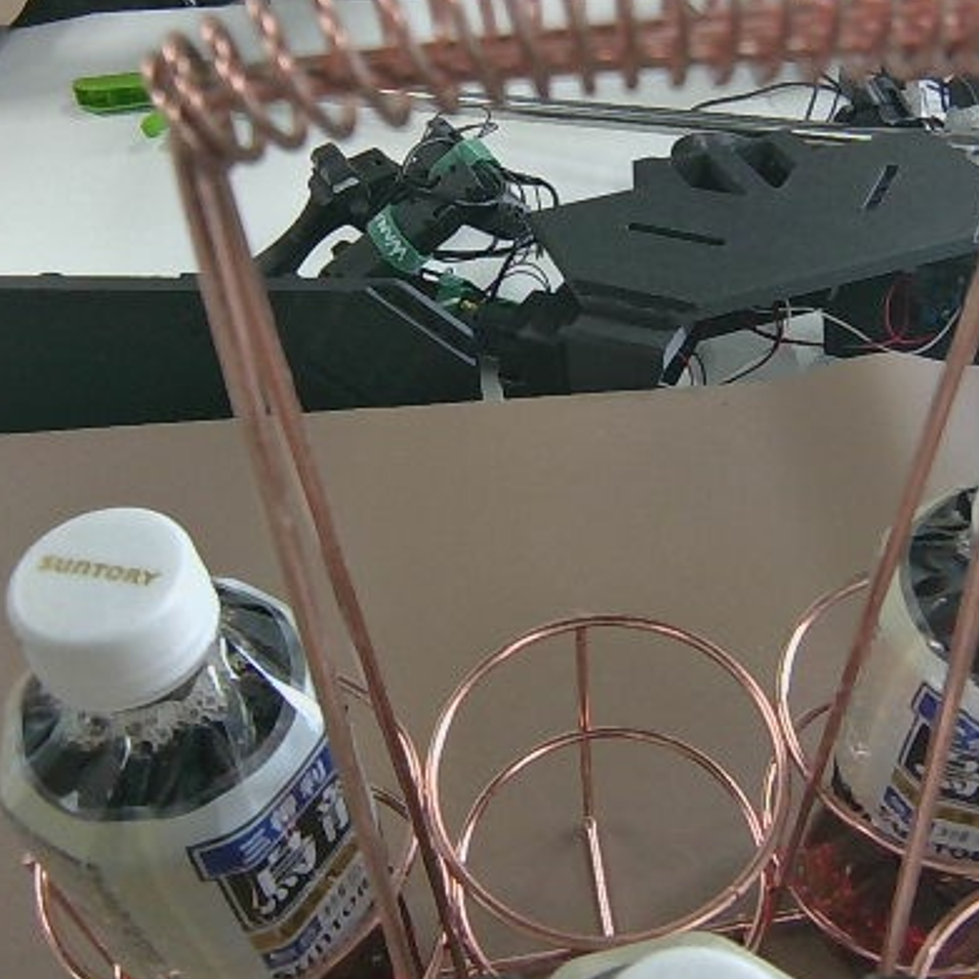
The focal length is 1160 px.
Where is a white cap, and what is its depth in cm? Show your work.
Location: (113, 594)
Endpoints: (70, 522), (157, 697)
Apparent size = √((157 − 70)² + (697 − 522)²) = 195 px
Physical size ≈ 3.3 cm
Distance = focal length × physical size ÷ apparent size = 1160 × 3.3 ÷ 195 = 19.6 cm
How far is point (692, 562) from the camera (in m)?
0.465
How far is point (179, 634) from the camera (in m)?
0.191
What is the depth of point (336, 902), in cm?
24.6
